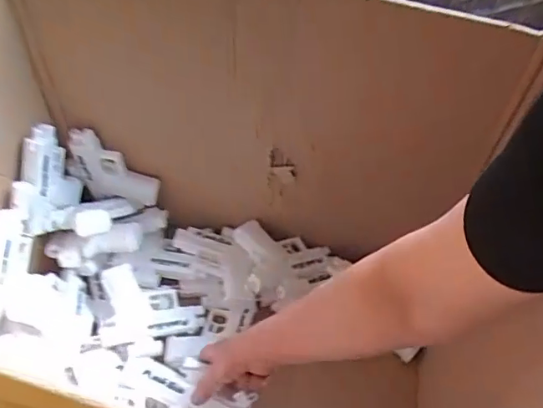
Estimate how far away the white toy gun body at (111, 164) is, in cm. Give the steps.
Edges: (68, 135), (157, 202)
Physical size ≈ 15.8 cm
Size in pixels = √((157 − 68)² + (202 − 135)²) = 111 px
Focal length ≈ 520 px
Distance from the camera = focal length × physical size ÷ size in pixels = 520 × 15.8 ÷ 111 = 74.0 cm
